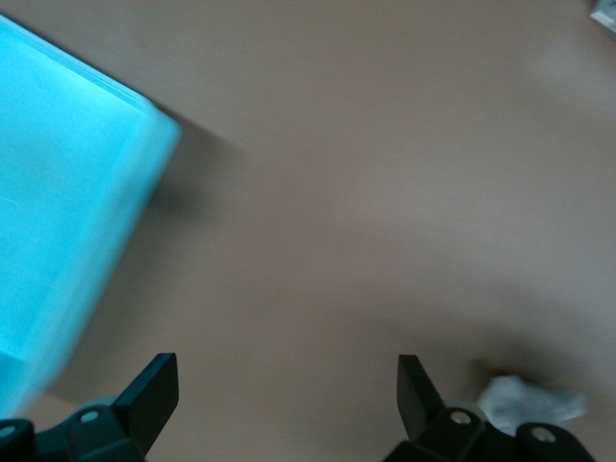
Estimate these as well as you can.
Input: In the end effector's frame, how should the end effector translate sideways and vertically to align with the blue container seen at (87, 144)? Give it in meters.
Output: It's 0.204 meters to the left and 0.131 meters up in the gripper's frame.
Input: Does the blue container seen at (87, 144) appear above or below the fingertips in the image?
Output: In the image, the blue container seen at (87, 144) is above the fingertips.
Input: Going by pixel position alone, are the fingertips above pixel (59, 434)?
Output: Yes.
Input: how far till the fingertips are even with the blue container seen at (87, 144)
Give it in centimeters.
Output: 20.1 centimeters more.
